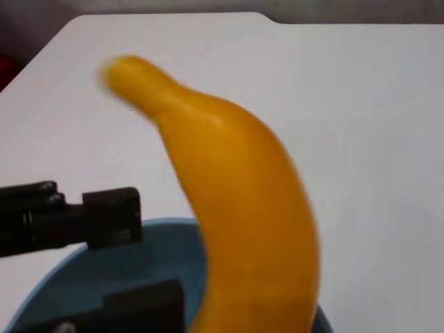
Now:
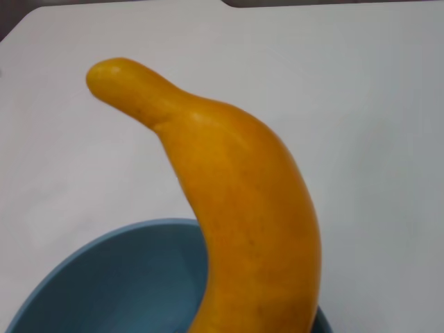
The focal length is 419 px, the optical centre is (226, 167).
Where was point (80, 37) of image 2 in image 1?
[124, 48]
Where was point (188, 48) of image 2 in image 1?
[233, 65]
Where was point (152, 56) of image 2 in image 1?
[197, 71]
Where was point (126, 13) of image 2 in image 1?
[170, 26]
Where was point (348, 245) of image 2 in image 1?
[404, 278]
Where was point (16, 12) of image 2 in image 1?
[60, 21]
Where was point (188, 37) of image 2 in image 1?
[233, 53]
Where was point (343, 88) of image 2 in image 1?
[396, 112]
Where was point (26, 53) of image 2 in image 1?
[71, 62]
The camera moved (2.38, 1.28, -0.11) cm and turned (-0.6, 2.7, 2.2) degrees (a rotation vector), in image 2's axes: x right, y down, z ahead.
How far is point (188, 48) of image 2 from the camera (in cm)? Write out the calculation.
Same point in image 1: (233, 65)
Lens distortion: small
Without the rotation = (233, 65) rotated by (0.6, -2.7, -2.2) degrees = (209, 60)
Shift in x = 209 - 188 = 21 px
Pixels from centre = 209 - 226 = -17 px
Depth = (focal length · move right - pixels from centre · move ahead) / shift = (419 · 2.38 - (-17) · (-0.11)) / 21 = (997.22 - 1.87) / 21 = 995.35 / 21 = 47.4 cm
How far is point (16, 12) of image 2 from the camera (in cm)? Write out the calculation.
Same point in image 1: (60, 21)
Lens distortion: small
Without the rotation = (60, 21) rotated by (0.6, -2.7, -2.2) degrees = (30, 20)
Shift in x = 30 - 16 = 14 px
Pixels from centre = 30 - 226 = -196 px
Depth = (focal length · move right - pixels from centre · move ahead) / shift = (419 · 2.38 - (-196) · (-0.11)) / 14 = (997.22 - 21.56) / 14 = 975.66 / 14 = 69.7 cm
